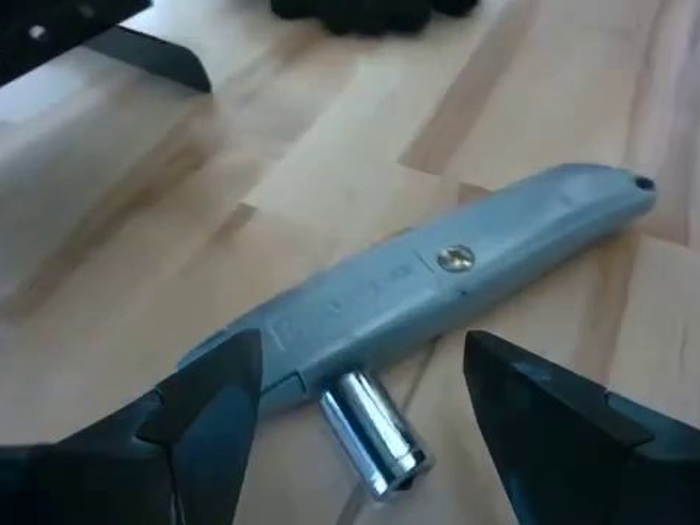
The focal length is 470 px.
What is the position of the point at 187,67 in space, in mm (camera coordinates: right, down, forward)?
(-78, -93, 222)

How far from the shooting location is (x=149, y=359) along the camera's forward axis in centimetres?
13.5

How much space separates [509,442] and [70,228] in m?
0.164

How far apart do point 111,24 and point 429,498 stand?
25.0cm

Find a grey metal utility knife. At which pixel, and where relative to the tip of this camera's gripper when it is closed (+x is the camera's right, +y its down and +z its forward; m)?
(464, 270), offset (0.027, -0.018, 0.019)

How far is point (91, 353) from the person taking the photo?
0.448 ft

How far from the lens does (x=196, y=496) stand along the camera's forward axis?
65mm

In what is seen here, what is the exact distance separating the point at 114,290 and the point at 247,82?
12.9cm

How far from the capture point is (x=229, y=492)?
81 mm

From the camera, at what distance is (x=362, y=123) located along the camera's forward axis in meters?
0.203

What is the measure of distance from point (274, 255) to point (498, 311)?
7.3 cm

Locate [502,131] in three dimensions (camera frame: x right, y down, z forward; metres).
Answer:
(0.061, -0.053, 0.195)

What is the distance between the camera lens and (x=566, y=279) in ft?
0.484

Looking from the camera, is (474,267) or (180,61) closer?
(474,267)

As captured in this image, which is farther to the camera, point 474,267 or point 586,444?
point 474,267

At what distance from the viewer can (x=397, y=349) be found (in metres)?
0.123

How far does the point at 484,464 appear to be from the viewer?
0.114m

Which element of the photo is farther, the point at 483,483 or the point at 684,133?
the point at 684,133
